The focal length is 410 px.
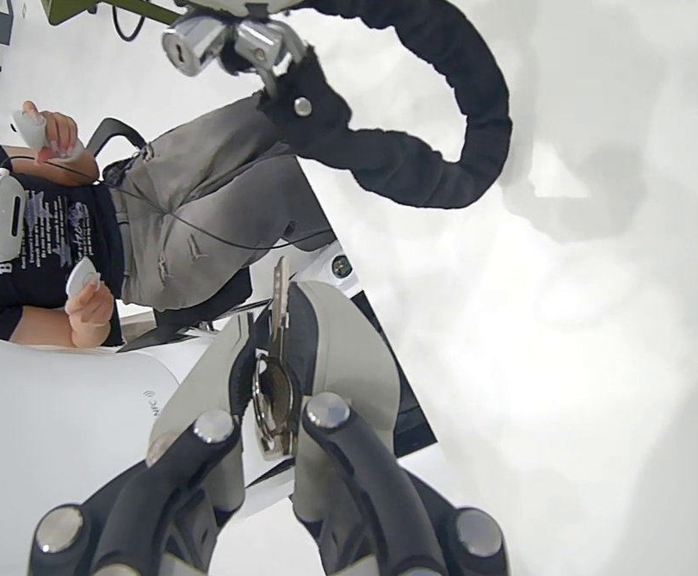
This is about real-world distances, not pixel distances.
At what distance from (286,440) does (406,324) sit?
34.2cm

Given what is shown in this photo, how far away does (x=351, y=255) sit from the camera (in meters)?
0.48

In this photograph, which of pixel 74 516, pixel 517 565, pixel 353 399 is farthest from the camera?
pixel 517 565

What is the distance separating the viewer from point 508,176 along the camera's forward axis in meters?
0.37

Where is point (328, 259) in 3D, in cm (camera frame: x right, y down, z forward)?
(-5.1, -5.6, 85.8)

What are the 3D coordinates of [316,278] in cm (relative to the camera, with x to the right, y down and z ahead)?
(-7.8, -1.8, 87.8)

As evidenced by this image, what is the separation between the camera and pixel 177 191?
0.85 metres

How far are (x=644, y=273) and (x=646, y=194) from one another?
0.06 m

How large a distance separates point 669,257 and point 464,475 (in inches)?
9.81

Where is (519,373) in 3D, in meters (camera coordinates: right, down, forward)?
(0.143, 0.074, 0.369)

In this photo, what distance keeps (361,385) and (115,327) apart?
1.16 metres

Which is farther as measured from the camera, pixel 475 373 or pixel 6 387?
pixel 475 373

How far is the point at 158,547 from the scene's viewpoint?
0.192 feet

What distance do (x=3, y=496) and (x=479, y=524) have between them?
1.009 ft

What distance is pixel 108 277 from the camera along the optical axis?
2.793ft

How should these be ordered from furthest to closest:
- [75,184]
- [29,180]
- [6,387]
[75,184] → [29,180] → [6,387]

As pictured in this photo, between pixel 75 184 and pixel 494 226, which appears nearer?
pixel 494 226

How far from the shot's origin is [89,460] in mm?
297

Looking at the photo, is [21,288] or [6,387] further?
[21,288]

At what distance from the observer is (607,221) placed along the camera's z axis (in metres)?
0.33

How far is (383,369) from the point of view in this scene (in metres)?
0.10

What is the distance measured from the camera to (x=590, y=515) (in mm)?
334

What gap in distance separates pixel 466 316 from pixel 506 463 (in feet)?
0.45
